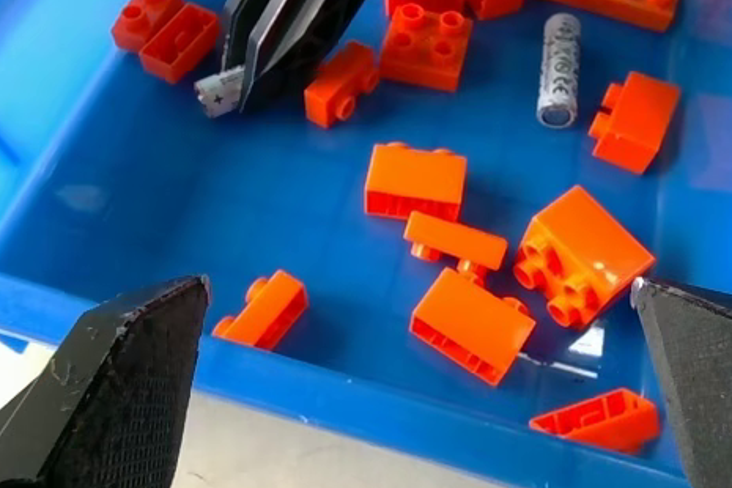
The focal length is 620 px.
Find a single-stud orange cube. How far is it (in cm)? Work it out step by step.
Pixel: (410, 180)
Opposite edges: (367, 175), (463, 191)
Apparent size = sqrt((463 - 367)^2 + (191 - 175)^2) = 97 px
Actual size: about 3.0 cm
Depth = focal length * actual size / apparent size = 620 * 3.0 / 97 = 19.2 cm
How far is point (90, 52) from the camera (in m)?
0.22
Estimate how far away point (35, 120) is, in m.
0.20
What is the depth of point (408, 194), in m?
0.19
